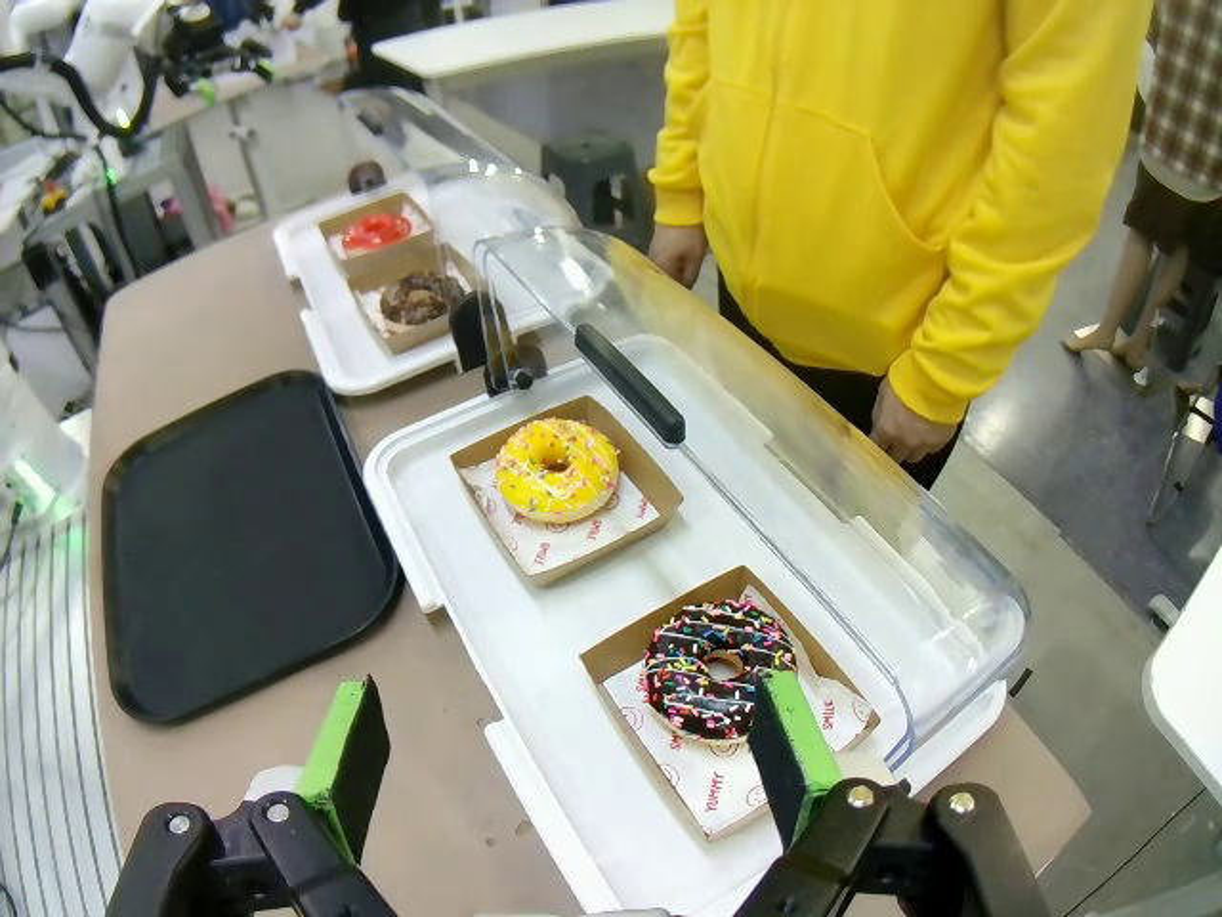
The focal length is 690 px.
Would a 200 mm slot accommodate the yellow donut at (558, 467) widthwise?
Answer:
Yes.
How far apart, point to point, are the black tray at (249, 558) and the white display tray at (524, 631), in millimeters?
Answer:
It's about 250 mm.
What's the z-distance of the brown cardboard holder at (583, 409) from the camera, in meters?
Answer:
The depth is 0.579 m.
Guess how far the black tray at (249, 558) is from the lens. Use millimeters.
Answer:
Close to 518 mm.
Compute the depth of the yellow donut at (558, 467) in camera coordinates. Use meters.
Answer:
0.531 m.
